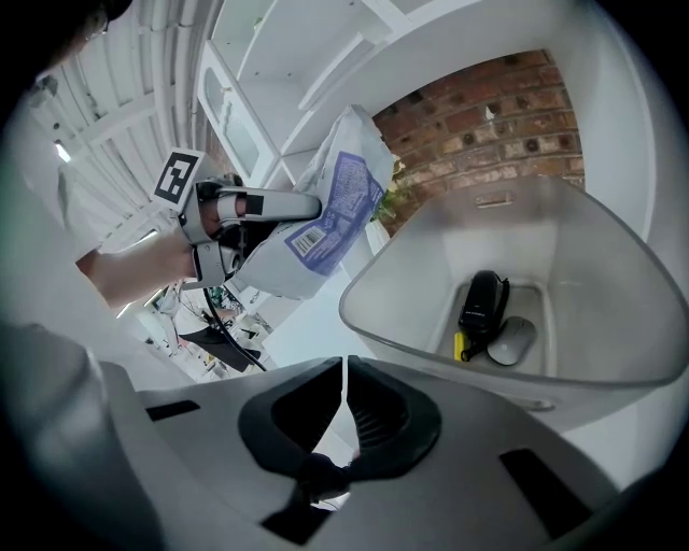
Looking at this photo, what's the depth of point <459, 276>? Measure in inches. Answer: 15 inches
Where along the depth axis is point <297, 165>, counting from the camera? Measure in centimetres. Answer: 41 centimetres
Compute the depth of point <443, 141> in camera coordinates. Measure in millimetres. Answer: 350 millimetres
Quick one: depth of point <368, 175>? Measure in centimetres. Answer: 15 centimetres
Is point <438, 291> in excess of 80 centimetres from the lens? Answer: no
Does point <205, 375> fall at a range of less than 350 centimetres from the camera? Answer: yes
